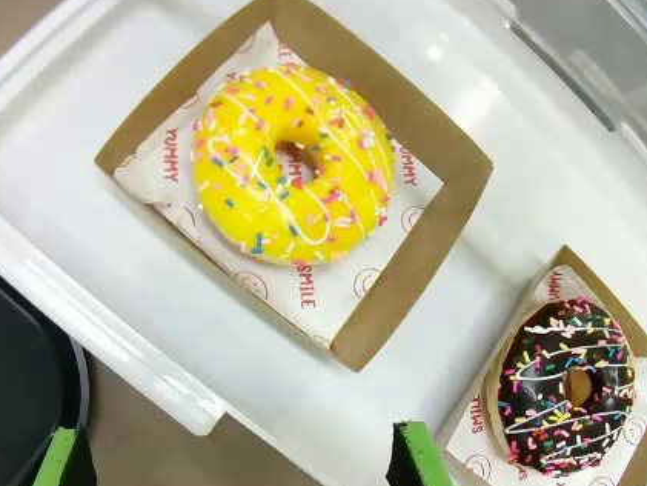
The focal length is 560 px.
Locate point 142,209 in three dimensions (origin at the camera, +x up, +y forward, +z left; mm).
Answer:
(15, 240, 81)

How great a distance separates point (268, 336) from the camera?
250mm

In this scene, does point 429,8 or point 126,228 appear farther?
point 429,8

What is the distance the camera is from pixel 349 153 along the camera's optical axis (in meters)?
0.241

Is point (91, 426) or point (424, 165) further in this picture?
point (424, 165)

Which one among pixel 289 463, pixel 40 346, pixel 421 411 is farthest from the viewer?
pixel 421 411

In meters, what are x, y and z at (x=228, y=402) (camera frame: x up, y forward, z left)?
(-0.070, 0.234, 0.041)

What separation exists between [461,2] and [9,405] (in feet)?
1.115

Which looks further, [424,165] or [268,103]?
[424,165]

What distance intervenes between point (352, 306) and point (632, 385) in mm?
161

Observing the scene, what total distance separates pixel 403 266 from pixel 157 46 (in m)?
0.165

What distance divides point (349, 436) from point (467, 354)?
7.7 cm

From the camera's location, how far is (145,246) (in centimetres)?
24.0

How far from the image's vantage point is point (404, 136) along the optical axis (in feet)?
0.926

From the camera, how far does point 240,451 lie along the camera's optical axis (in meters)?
0.240

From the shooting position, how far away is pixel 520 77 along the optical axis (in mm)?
335

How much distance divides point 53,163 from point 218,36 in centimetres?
9.7

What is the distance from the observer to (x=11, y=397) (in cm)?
21.1

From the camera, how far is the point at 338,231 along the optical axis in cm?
23.6

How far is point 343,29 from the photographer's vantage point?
10.21 inches

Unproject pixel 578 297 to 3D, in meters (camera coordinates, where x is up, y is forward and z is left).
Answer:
(-0.028, 0.276, -0.137)

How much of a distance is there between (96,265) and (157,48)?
11.5 cm

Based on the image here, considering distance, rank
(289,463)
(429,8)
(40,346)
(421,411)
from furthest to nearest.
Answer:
(429,8) → (421,411) → (289,463) → (40,346)
